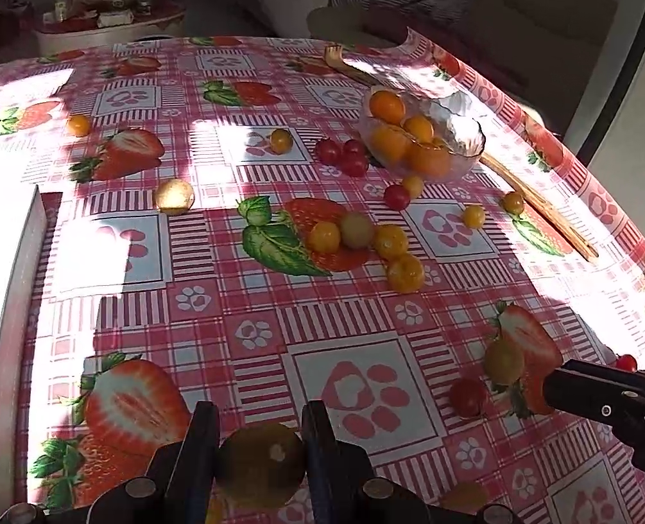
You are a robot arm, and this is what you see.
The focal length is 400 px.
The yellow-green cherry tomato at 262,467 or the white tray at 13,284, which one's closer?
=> the yellow-green cherry tomato
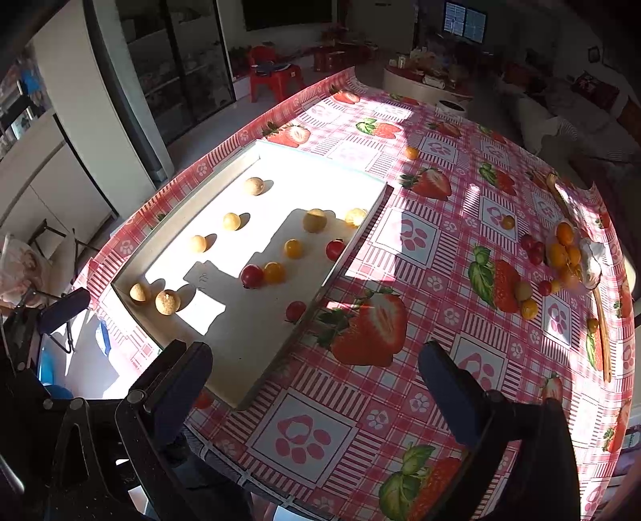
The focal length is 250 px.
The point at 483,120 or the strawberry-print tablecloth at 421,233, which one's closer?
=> the strawberry-print tablecloth at 421,233
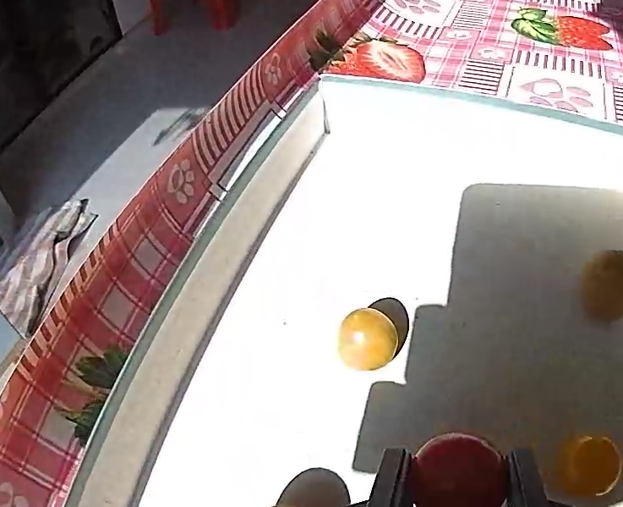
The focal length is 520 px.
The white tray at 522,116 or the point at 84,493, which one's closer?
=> the point at 84,493
